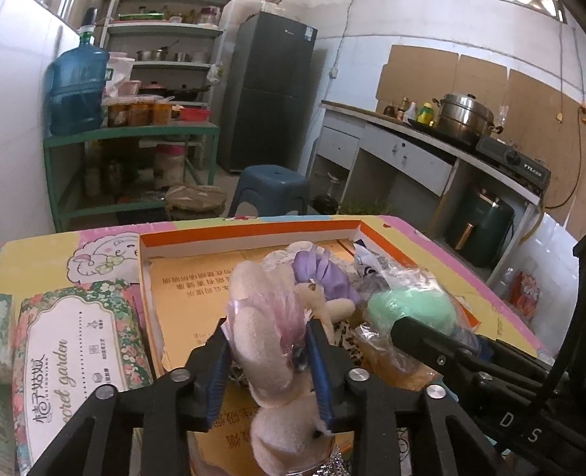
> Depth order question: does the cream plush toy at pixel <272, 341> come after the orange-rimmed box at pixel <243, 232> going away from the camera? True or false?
false
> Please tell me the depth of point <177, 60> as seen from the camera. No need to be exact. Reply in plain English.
Around 1705 mm.
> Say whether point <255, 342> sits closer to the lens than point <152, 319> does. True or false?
true
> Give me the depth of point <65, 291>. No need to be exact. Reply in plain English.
107 mm from the camera.
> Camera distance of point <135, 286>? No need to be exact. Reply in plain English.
Maybe 201 mm.
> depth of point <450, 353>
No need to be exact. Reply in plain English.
Roughly 99 mm.
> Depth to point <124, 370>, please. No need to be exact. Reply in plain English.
I'd estimate 87 mm.
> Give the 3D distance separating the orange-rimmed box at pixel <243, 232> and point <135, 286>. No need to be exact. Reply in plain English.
It comes to 130 mm.
